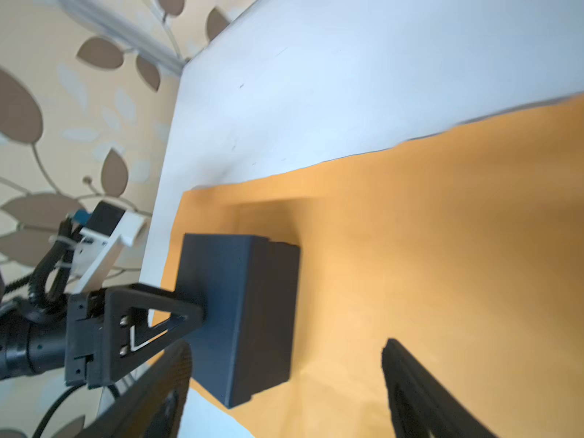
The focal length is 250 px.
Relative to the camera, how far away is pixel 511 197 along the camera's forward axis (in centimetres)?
16.3

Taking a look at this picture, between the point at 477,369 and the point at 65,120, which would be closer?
the point at 477,369

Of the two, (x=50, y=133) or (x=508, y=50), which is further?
(x=50, y=133)

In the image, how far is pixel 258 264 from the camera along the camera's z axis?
21.9cm

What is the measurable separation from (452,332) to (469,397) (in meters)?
0.035

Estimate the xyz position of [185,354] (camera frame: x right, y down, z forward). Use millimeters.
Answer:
(-39, 46, 88)

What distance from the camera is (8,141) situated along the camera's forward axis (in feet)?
1.535

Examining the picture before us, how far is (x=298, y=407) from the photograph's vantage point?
23.4 centimetres

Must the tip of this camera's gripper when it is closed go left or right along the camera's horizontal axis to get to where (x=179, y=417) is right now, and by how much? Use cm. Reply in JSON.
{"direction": "left", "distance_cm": 3.5}

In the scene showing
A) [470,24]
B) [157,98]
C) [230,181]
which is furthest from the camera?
[157,98]

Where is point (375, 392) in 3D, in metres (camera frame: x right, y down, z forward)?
(0.064, 0.125, 0.193)

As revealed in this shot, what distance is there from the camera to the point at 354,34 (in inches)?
10.83

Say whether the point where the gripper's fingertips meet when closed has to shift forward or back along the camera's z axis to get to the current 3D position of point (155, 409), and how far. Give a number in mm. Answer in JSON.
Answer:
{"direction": "back", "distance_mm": 22}

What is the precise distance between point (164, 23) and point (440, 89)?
65.6 centimetres

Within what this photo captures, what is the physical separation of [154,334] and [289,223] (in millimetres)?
172

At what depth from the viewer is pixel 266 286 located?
22.6cm

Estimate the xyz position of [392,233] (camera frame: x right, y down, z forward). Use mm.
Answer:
(84, 11, 208)

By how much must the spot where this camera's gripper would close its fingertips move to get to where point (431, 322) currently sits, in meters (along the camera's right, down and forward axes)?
(0.103, 0.021, 0.084)

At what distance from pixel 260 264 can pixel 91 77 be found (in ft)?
2.166

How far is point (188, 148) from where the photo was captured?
529 mm

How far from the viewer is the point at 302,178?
0.936 ft

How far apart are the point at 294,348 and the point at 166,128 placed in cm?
67.7

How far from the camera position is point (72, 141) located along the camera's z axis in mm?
539

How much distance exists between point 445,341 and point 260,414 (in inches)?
7.97

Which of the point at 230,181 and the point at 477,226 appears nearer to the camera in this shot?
the point at 477,226

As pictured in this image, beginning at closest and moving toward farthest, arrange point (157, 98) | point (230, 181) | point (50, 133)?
point (230, 181) < point (50, 133) < point (157, 98)

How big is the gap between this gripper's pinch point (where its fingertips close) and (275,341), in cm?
14.9
